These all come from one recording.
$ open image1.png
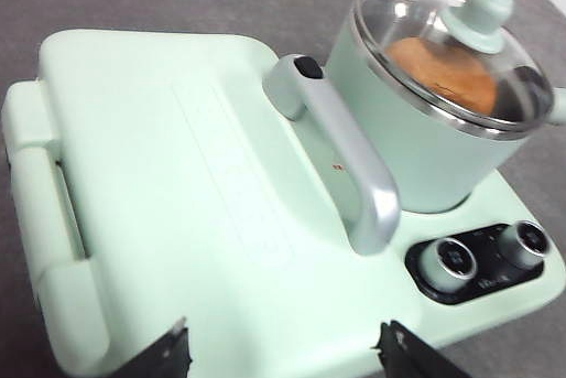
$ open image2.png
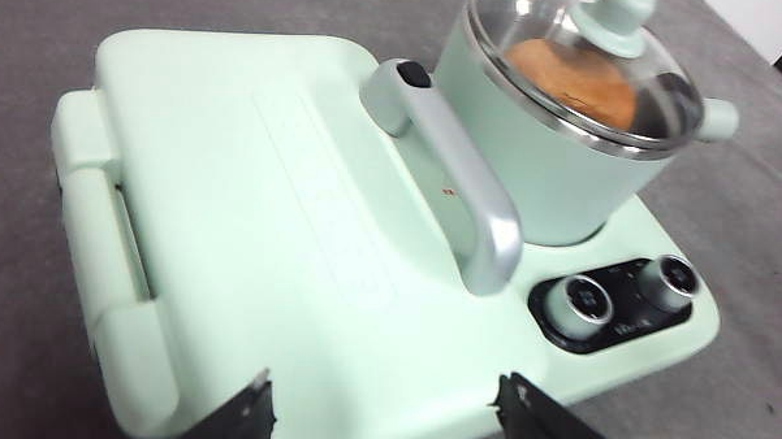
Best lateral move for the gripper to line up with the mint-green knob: right.
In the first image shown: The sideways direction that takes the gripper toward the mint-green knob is right.
